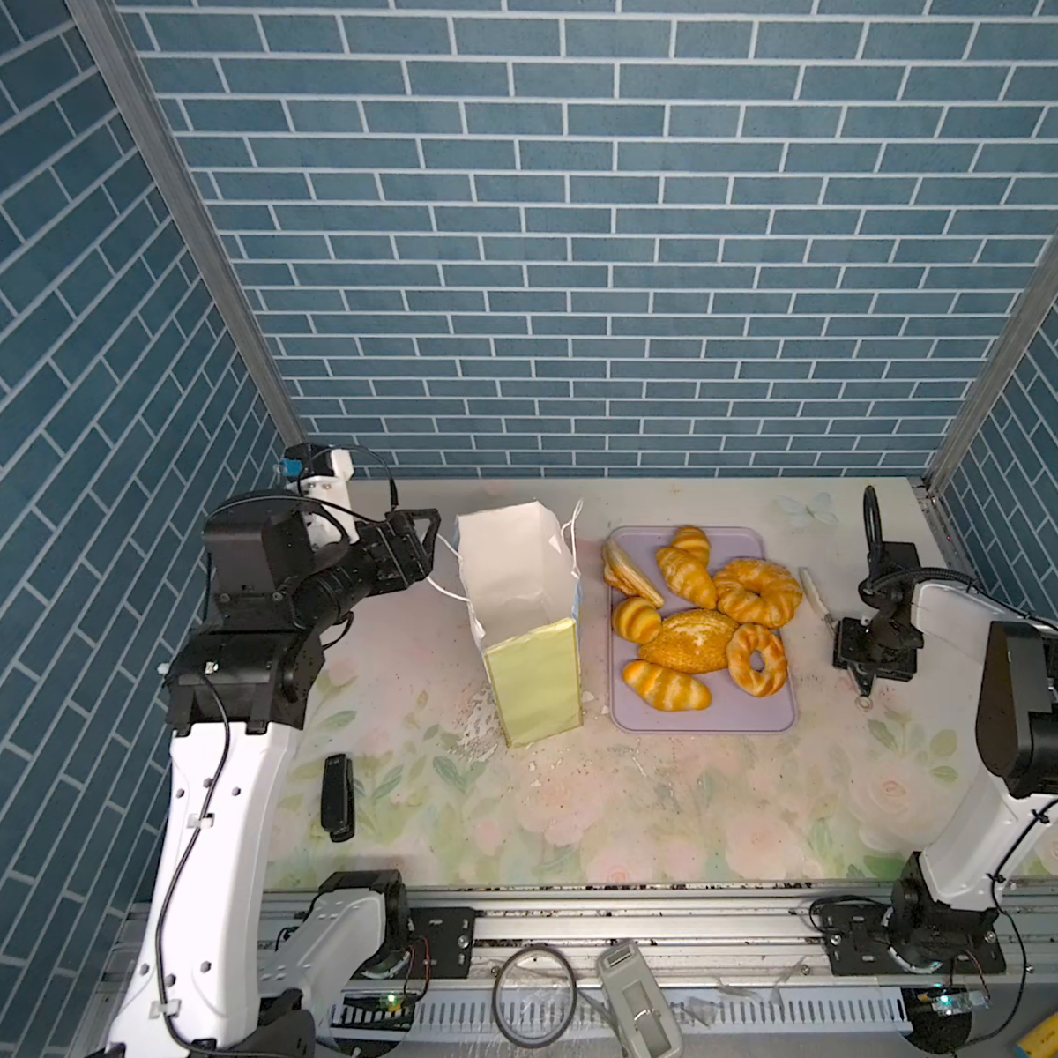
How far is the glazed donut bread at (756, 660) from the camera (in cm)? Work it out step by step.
Edge pixels: (740, 627), (773, 693)
Actual size: about 10.6 cm
Apparent size = sqrt((773 - 740)^2 + (693 - 627)^2) = 74 px
Focal length: about 650 px
Distance = focal length * actual size / apparent size = 650 * 10.6 / 74 = 93.1 cm
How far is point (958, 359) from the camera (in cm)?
108.4
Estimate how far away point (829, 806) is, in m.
0.86
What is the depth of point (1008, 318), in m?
1.02
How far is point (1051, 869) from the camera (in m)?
0.81
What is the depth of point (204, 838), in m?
0.40
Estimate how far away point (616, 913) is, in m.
0.78
